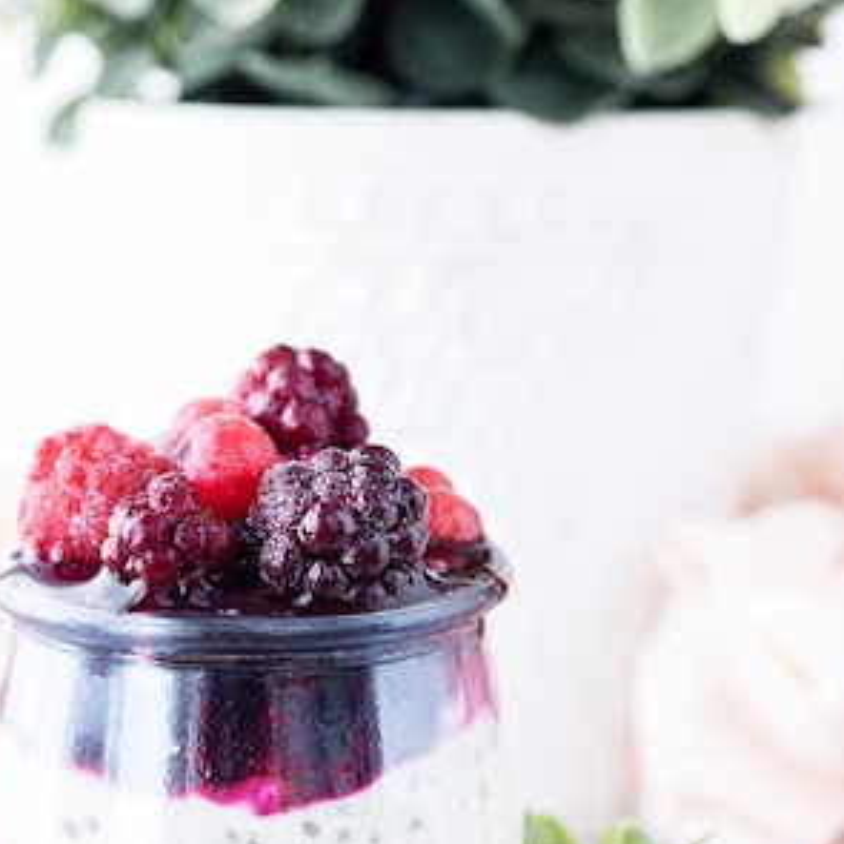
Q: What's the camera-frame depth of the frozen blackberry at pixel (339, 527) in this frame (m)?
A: About 0.442 m
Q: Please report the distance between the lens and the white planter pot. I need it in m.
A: About 0.637 m
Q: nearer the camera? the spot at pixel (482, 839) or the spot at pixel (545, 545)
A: The spot at pixel (482, 839)
